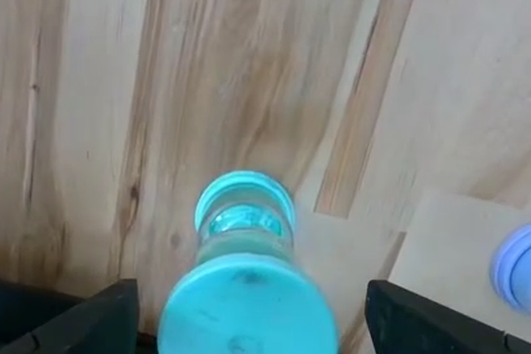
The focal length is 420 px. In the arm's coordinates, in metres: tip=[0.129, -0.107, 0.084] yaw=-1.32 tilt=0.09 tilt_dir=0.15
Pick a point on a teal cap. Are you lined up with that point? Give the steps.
Teal cap: pixel (246, 333)
Going straight down, the gripper lands at: (251, 303)
Gap right in the picture ≈ -0.003 m
Gap up in the picture ≈ -0.002 m
Picture right, in the arm's axes = (cos(yaw), sin(yaw)) = (cos(-1.32), sin(-1.32)) = (0.248, -0.969)
Picture up, in the arm's axes = (-sin(yaw), cos(yaw)) = (0.969, 0.248)
Move = gap right × picture right + gap up × picture up = -0.003 × (0.248, -0.969) + (-0.002) × (0.969, 0.248) = (-0.003, 0.002) m
New position = tip + move = (0.129, -0.107) + (-0.003, 0.002) = (0.126, -0.105) m
Distance to move = √((-0.003)² + 0.002²) = 0.004 m
Lined up (within 0.02 m)? 0.004 < 0.02, so yes
